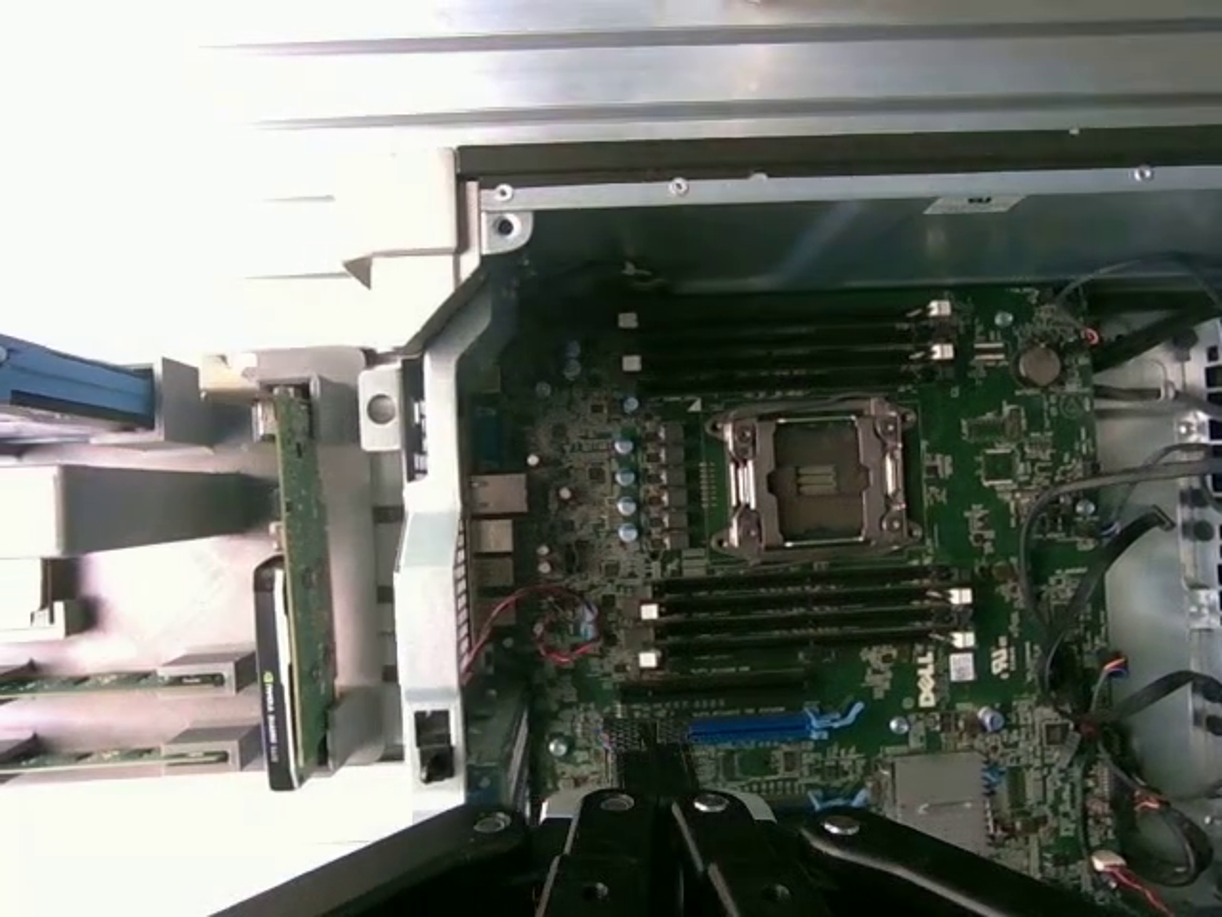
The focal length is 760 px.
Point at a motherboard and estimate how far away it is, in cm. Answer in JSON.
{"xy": [749, 505], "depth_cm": 35.8}
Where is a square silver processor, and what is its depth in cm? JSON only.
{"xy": [816, 467], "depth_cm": 36.3}
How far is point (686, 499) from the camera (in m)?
0.358
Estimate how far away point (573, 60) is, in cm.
38.9
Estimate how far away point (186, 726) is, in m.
0.363
